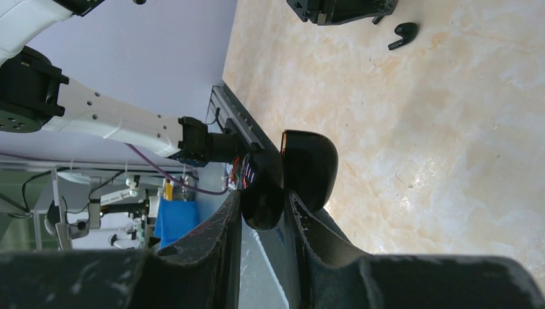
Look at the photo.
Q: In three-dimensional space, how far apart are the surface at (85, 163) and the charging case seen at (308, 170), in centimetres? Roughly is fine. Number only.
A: 88
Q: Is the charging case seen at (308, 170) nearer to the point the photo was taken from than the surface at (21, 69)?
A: yes
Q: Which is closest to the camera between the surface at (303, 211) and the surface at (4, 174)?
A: surface at (303, 211)
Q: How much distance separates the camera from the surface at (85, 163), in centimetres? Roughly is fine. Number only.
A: 81
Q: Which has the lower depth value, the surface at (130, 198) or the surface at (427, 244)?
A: surface at (427, 244)
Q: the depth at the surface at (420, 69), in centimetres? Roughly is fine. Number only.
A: 24
